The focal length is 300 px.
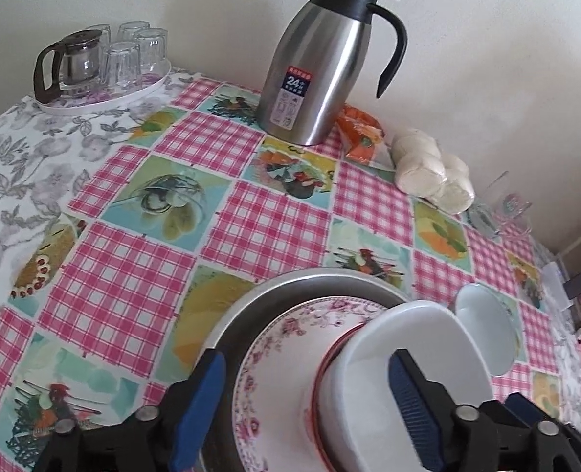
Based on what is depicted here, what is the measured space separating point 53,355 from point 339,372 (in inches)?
9.24

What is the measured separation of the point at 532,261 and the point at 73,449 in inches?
29.78

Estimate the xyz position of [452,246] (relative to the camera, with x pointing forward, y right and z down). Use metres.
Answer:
(0.421, 0.253, 0.010)

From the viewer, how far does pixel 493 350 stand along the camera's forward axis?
0.279m

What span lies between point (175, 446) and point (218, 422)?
0.351 feet

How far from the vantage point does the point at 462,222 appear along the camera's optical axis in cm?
48.1

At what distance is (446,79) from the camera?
460 mm

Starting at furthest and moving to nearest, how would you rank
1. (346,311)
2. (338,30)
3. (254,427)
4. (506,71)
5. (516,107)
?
(516,107)
(506,71)
(338,30)
(346,311)
(254,427)

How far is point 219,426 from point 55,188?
12.74 inches

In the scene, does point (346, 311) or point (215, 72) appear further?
point (215, 72)

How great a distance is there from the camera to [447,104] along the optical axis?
49.3 centimetres

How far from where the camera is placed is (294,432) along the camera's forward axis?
0.178 metres

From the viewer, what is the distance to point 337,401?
0.364 ft

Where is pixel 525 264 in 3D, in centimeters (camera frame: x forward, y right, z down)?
(49.0, 49.6, 4.2)

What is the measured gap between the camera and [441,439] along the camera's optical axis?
61 mm

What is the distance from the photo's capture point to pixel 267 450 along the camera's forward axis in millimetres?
161

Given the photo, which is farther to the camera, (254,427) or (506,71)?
(506,71)

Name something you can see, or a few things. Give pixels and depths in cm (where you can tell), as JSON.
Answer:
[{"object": "small glass teapot", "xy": [80, 65]}, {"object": "pink floral plate", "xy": [276, 390], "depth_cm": 19.2}, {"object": "black handle", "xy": [401, 45], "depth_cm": 32.2}, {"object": "wide steel basin", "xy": [236, 331], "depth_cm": 18.8}]
